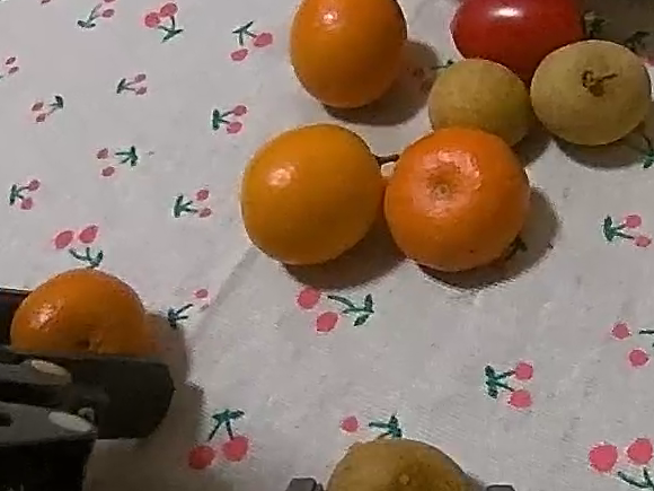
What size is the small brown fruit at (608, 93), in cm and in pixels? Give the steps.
Actual span ~ 3.0 cm
Opposite edges: (531, 93), (651, 93)
Span in the image = 651 - 531 = 120 px
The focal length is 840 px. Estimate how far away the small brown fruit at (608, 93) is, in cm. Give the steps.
Depth = focal length * actual span / span in the image = 840 * 3.0 / 120 = 21.0 cm
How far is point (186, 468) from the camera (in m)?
0.19
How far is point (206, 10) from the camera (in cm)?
26.7
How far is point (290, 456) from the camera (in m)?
0.19
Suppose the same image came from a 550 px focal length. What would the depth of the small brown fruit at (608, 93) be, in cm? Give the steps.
Depth = focal length * actual span / span in the image = 550 * 3.0 / 120 = 13.8 cm
